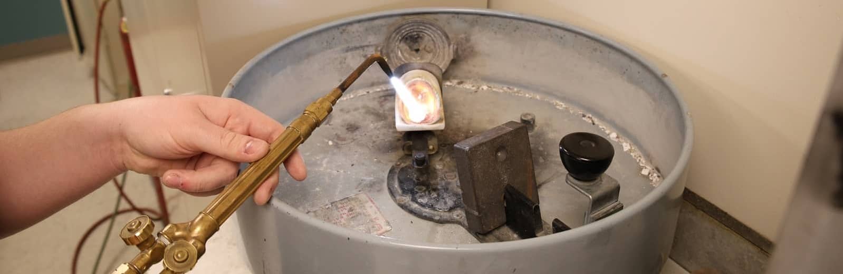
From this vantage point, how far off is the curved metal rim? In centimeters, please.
89.1 cm.

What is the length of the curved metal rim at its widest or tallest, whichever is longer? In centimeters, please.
53.0 cm.

